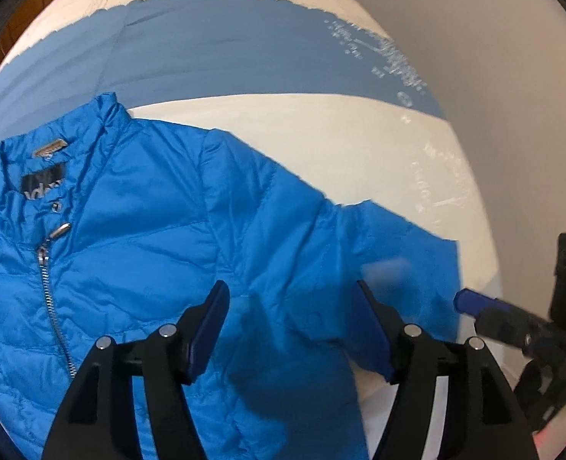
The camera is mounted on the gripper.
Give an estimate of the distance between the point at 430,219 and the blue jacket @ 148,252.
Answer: 32.1 centimeters.
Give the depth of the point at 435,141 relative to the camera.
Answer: 33.3 centimeters.
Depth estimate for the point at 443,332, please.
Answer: 21.8 centimeters.
